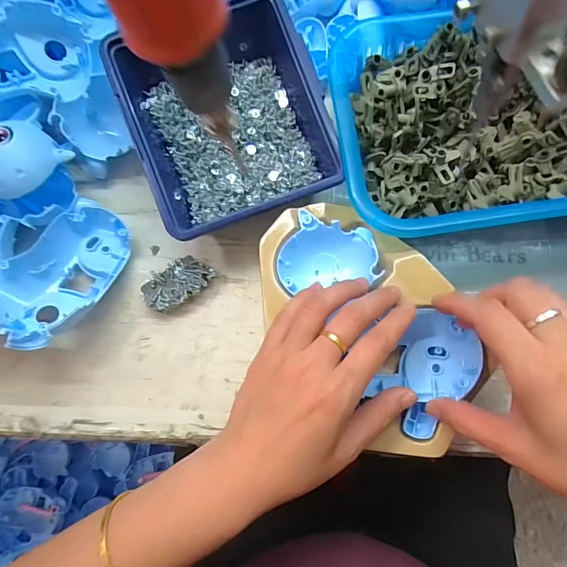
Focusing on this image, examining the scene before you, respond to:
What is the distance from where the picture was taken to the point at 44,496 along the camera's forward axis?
0.700 metres

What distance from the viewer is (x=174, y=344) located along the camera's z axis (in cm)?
32.3

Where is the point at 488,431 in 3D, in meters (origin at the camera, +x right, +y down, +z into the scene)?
(0.118, 0.085, 0.208)

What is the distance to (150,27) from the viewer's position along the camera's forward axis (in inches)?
4.69

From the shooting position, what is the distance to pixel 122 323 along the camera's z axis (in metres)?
0.331

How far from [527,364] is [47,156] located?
36.7 centimetres

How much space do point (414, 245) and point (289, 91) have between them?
0.171m

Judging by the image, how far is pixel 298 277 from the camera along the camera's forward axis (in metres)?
0.290

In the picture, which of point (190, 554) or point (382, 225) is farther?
point (382, 225)

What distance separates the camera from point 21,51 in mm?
349

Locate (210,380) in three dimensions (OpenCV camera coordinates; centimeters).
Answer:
(-6.0, 8.0, 31.5)

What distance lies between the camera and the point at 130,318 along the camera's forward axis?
33.3 cm

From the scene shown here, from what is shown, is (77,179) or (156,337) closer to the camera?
(156,337)

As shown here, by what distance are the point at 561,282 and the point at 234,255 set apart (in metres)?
0.278

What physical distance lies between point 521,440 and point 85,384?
1.036 ft

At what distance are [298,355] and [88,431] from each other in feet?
0.656

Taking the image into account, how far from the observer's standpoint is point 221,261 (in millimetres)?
338

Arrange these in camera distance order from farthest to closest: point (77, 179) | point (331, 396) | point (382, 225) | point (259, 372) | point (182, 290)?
point (77, 179) > point (182, 290) > point (382, 225) > point (259, 372) > point (331, 396)

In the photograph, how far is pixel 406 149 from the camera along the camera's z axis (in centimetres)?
32.0

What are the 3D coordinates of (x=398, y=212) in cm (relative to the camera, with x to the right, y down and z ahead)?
(9.3, -5.7, 30.8)

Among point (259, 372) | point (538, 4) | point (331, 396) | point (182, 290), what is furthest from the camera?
point (182, 290)

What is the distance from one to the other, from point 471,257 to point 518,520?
874 mm

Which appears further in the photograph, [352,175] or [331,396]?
[352,175]
